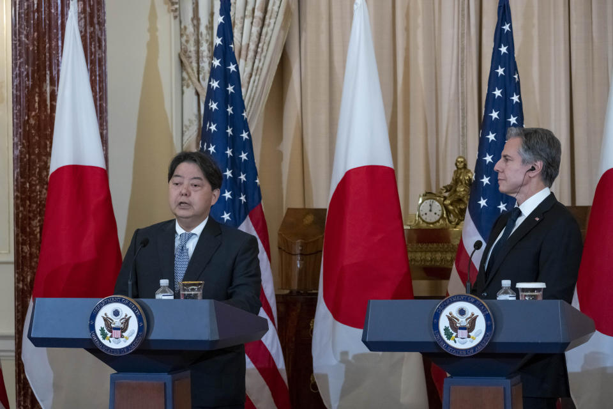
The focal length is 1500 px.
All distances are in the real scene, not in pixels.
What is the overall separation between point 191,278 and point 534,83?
217 inches

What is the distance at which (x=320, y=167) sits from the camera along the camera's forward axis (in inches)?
415

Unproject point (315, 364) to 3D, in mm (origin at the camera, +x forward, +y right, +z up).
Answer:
(7488, 46, -800)

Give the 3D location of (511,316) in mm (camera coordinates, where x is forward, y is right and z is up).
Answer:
(4059, 557, -304)

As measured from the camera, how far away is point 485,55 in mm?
10281

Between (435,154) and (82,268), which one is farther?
(435,154)

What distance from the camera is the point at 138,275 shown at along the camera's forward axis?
536 cm

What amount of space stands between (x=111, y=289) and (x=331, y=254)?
1.17m

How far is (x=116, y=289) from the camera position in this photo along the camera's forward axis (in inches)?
211

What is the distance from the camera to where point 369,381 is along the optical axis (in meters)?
7.27

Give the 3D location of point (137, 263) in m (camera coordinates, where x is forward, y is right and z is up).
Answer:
(5.38, -0.61, -0.21)

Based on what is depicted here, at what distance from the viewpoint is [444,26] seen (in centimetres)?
1041

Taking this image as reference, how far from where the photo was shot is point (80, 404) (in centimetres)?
758

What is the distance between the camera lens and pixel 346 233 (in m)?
7.44

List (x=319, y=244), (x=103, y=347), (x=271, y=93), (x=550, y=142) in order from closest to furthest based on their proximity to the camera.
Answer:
1. (x=103, y=347)
2. (x=550, y=142)
3. (x=319, y=244)
4. (x=271, y=93)

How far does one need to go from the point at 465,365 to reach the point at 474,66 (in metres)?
6.20

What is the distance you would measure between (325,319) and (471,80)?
3.24 metres

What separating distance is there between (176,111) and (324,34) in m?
1.19

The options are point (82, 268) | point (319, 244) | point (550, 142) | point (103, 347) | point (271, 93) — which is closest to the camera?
point (103, 347)

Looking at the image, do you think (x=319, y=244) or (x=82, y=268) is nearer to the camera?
(x=82, y=268)

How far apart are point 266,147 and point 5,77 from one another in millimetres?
1918

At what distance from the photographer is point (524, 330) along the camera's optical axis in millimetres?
4012

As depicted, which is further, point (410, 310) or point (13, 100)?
point (13, 100)
